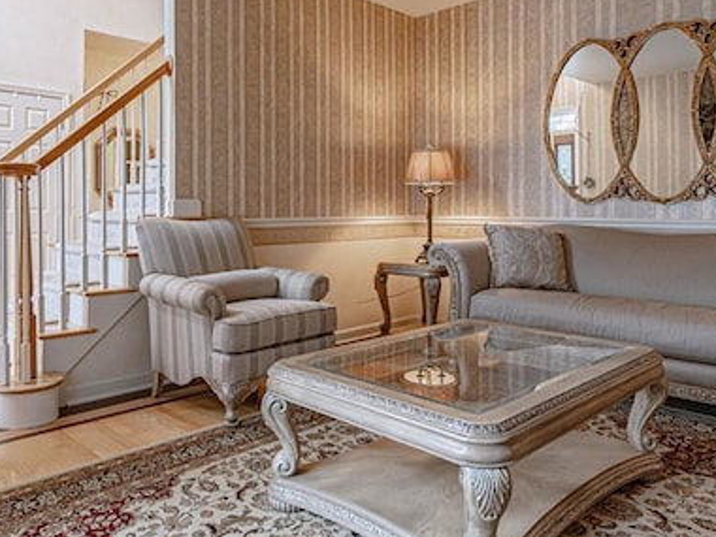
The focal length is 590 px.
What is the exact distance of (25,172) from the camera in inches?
102

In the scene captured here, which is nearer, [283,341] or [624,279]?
[283,341]

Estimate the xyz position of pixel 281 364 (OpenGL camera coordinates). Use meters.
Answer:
(-0.25, -0.31, -1.91)

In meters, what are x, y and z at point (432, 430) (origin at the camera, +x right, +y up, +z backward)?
(0.18, -0.40, -1.48)

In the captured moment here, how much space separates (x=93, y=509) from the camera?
1.91 m

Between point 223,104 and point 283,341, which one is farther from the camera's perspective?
point 223,104

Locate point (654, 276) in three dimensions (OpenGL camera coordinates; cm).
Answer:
(164, -3, -332)

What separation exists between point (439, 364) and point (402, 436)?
0.50 m

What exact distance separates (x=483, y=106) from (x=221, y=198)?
2.13 m

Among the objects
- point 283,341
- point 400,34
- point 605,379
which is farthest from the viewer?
point 400,34

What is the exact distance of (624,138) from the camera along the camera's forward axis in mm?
3748

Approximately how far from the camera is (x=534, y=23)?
161 inches

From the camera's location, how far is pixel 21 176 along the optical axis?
2.61 m

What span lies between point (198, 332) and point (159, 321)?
413 millimetres

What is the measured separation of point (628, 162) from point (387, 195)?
5.92 ft

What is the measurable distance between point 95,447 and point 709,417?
275cm

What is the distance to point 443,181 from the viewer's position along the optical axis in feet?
13.9

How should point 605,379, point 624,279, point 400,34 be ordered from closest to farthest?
point 605,379 < point 624,279 < point 400,34

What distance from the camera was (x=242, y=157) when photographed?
12.1 ft

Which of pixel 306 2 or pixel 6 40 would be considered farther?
pixel 6 40

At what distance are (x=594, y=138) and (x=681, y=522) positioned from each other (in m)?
2.64

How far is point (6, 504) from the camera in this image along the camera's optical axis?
192 cm

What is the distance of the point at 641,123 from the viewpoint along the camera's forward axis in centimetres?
368
